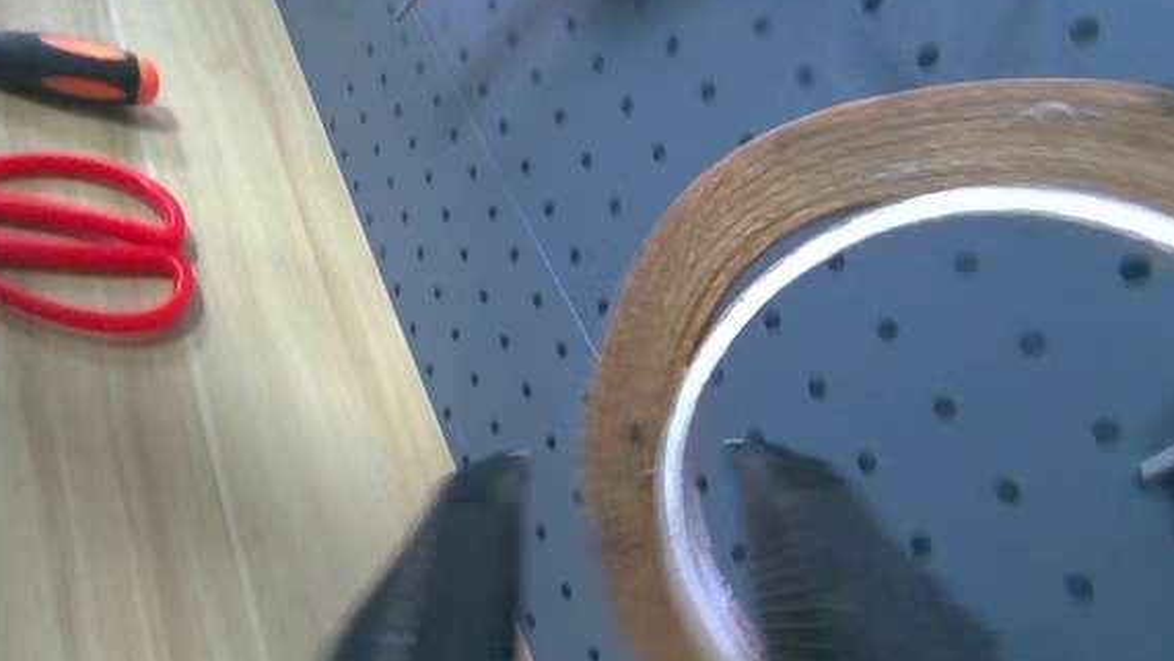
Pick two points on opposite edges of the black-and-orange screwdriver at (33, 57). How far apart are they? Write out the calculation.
Actual size ≈ 2.5 cm
Edges: (26, 96), (39, 33)
Apparent size = √((39 - 26)² + (96 - 33)²) = 64 px
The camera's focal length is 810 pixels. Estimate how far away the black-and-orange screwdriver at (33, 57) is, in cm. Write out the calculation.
Distance from the camera = focal length · actual size / apparent size = 810 · 2.5 / 64 = 31.6 cm
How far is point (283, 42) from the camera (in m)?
0.470
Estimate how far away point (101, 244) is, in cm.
29.5
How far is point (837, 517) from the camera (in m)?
0.086
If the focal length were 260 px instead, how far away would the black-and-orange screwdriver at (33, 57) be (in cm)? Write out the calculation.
Distance from the camera = focal length · actual size / apparent size = 260 · 2.5 / 64 = 10.2 cm
